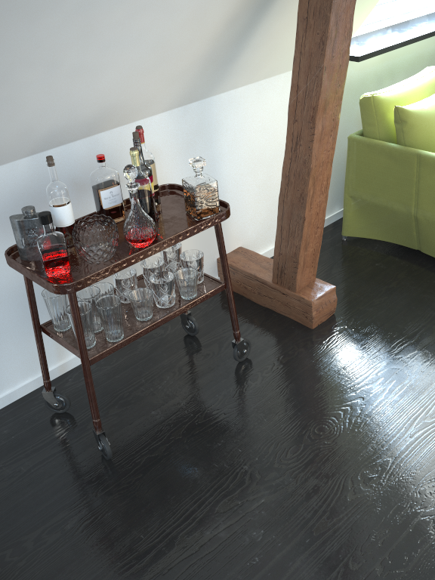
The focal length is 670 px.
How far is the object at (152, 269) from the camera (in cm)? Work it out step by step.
Endpoints: (141, 260), (147, 285)
Actual size: about 9.8 cm
Apparent size = sqrt((147 - 141)^2 + (285 - 260)^2) = 26 px
Distance from the camera = focal length * actual size / apparent size = 670 * 9.8 / 26 = 252.5 cm
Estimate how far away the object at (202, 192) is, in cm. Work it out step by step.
Endpoints: (196, 157), (205, 218)
Actual size: about 22.5 cm
Apparent size = sqrt((205 - 196)^2 + (218 - 157)^2) = 62 px
Distance from the camera = focal length * actual size / apparent size = 670 * 22.5 / 62 = 243.1 cm
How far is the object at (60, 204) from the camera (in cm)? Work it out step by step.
Endpoints: (47, 156), (71, 252)
Actual size: about 33.7 cm
Apparent size = sqrt((71 - 47)^2 + (252 - 156)^2) = 99 px
Distance from the camera = focal length * actual size / apparent size = 670 * 33.7 / 99 = 228.1 cm
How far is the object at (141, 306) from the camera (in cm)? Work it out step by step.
Endpoints: (140, 287), (140, 321)
Actual size: about 12.5 cm
Apparent size = 321 - 287 = 34 px
Distance from the camera = focal length * actual size / apparent size = 670 * 12.5 / 34 = 246.3 cm
